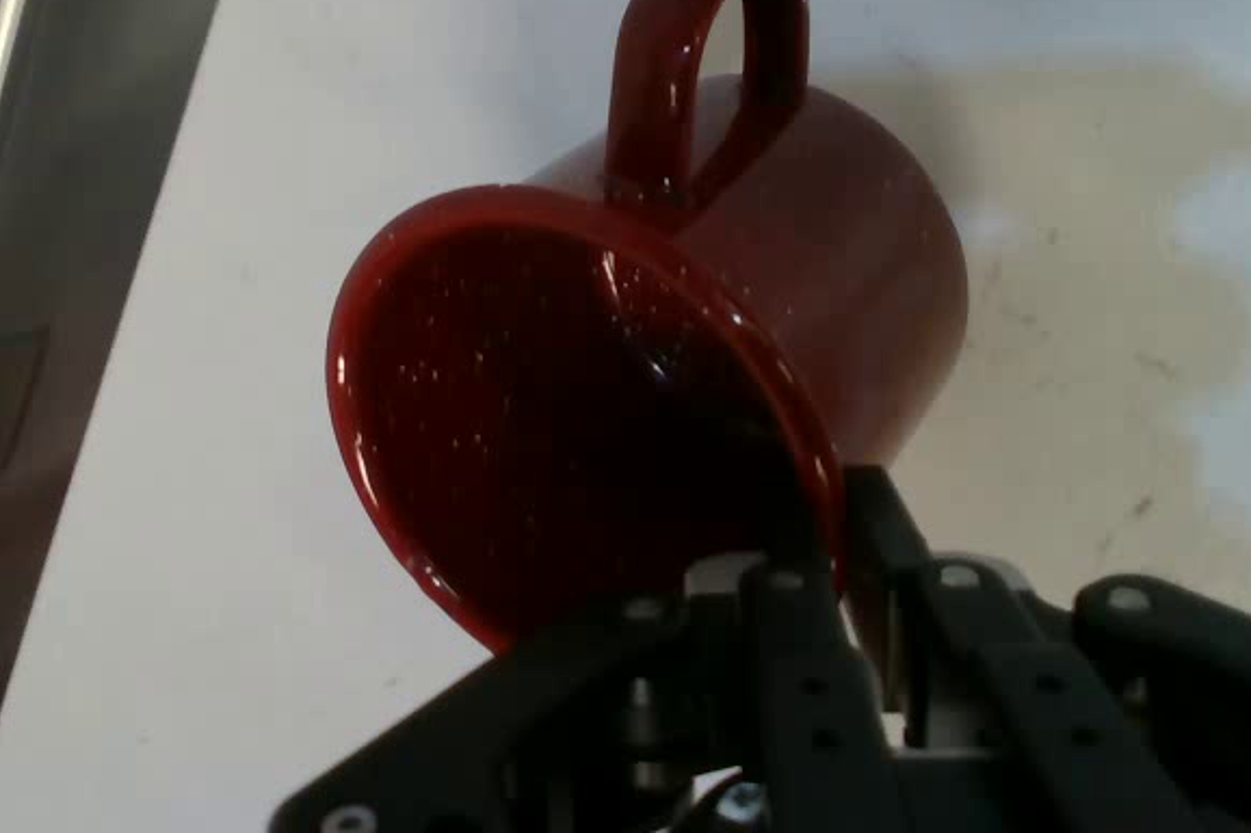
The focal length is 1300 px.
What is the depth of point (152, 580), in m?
0.429
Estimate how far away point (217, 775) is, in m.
0.425
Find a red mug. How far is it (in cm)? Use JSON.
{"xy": [589, 362], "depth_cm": 25.4}
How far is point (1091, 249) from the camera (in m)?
0.279
